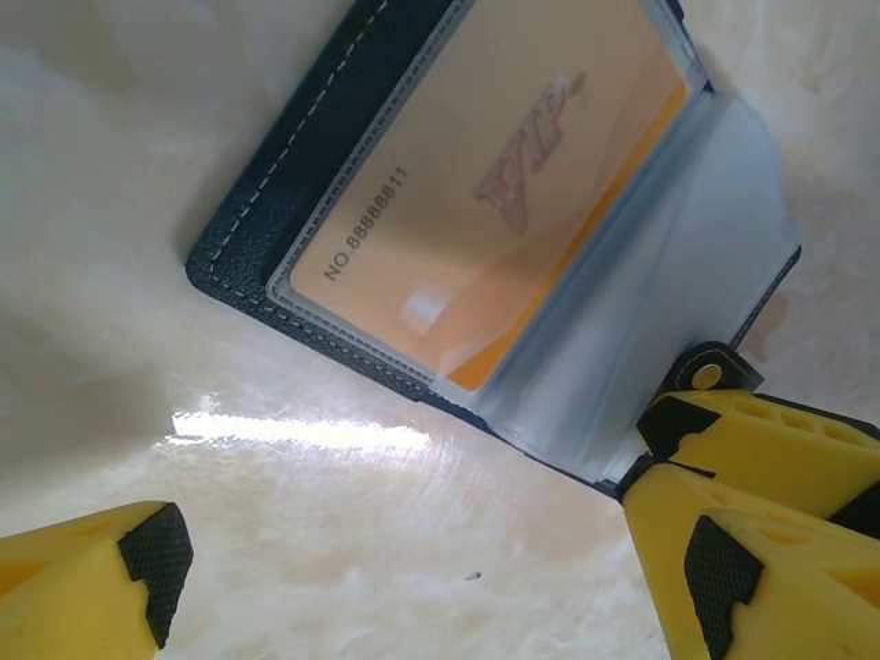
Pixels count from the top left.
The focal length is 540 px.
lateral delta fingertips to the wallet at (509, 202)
From here, 16 millimeters to the right.

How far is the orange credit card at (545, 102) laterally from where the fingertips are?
It's 23 millimeters to the right.

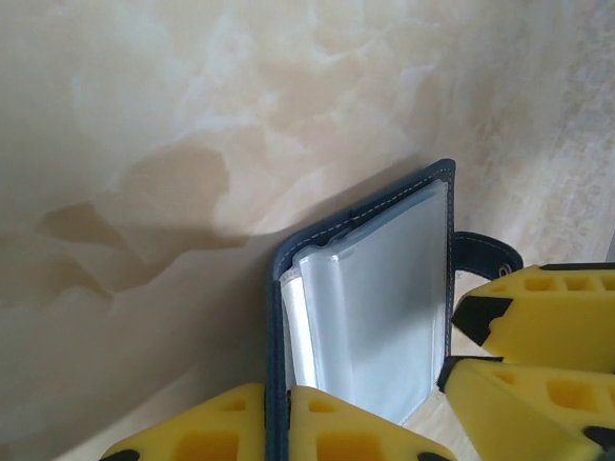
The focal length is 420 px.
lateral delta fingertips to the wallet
From here, 26 millimeters to the right.

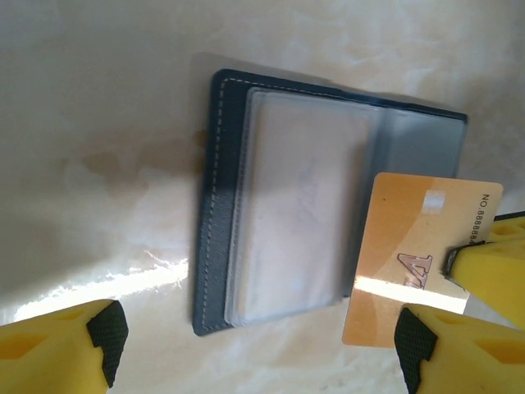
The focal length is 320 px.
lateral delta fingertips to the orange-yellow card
From here, 68 millimeters to the right.

